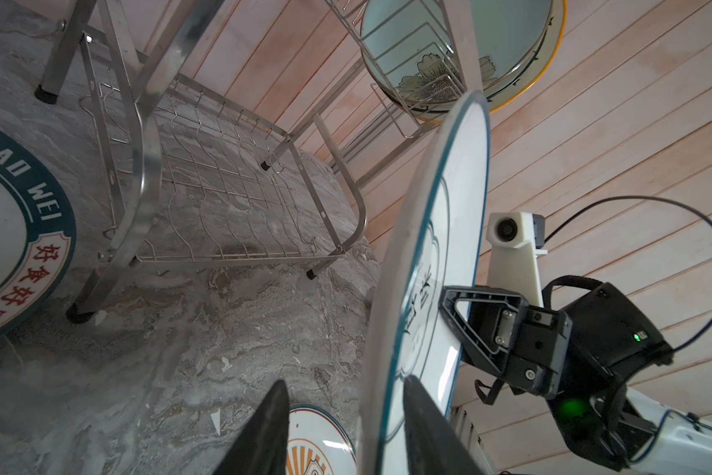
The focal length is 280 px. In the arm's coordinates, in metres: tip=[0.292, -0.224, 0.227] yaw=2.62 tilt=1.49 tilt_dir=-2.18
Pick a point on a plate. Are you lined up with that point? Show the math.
Plate: pixel (16, 190)
Spot straight below the gripper: below the image
Offset right in the image ≈ -0.176 m
Offset up in the image ≈ 0.150 m
Image right, in the arm's axes = (cos(yaw), sin(yaw)) = (cos(2.62), sin(2.62)) = (-0.867, 0.498)
Image up, in the arm's axes = (-sin(yaw), cos(yaw)) = (-0.498, -0.867)
Move = offset right × image right + offset up × image up = -0.176 × (-0.867, 0.498) + 0.150 × (-0.498, -0.867) = (0.078, -0.218) m
Target = tip + move = (0.292, -0.224) + (0.078, -0.218) = (0.370, -0.442) m
Distance to move = √(0.078² + (-0.218)²) = 0.232 m
Lined up (within 0.02 m)? 0.232 ≥ 0.02, so no
